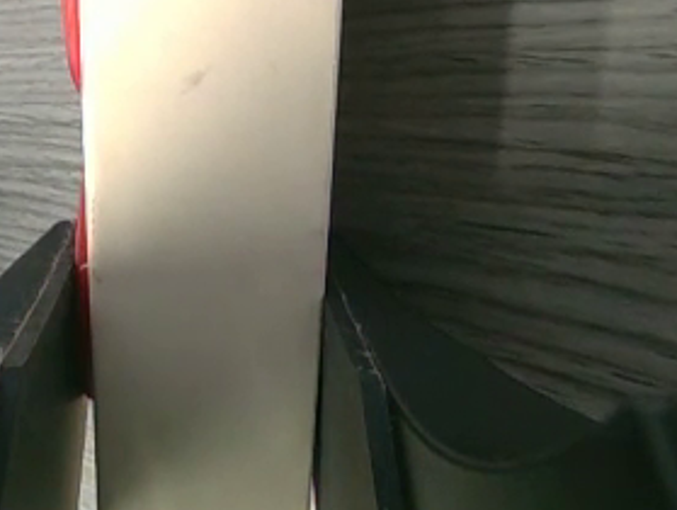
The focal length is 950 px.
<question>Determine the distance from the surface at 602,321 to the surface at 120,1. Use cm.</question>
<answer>7.1cm</answer>
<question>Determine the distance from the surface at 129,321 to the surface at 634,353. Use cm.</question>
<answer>6.1cm</answer>
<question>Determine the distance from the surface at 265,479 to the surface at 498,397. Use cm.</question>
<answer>4.6cm</answer>
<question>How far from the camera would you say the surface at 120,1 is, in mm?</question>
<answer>96mm</answer>
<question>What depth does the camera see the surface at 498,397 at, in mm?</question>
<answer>87mm</answer>
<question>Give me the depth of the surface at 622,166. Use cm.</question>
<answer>11.6cm</answer>
